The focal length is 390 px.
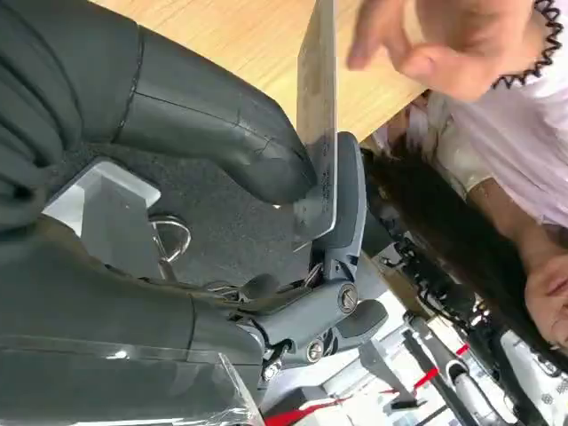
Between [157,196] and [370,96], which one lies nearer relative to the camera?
[370,96]

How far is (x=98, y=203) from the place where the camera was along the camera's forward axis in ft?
4.069

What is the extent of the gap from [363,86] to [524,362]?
141.1 centimetres

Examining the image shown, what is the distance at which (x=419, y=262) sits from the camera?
1.825 m

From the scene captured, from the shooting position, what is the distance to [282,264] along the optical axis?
2375 millimetres

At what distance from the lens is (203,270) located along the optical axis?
6.619 feet

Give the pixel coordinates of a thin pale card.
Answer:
(319, 124)

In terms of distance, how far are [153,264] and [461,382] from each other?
1267 millimetres

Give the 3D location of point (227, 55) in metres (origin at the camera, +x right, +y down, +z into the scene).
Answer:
(-0.060, -0.168, 0.414)

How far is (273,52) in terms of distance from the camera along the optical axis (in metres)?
0.437

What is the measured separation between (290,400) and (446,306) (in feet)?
12.174

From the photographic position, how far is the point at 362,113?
0.583 metres

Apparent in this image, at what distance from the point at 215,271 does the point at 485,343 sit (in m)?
1.340

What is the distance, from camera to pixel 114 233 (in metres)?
1.189

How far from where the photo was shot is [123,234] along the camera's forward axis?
122.2cm

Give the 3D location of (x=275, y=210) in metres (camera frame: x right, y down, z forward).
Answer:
(-0.040, -0.011, 1.960)

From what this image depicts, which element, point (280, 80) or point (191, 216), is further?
point (191, 216)

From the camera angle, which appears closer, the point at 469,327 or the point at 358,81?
the point at 358,81
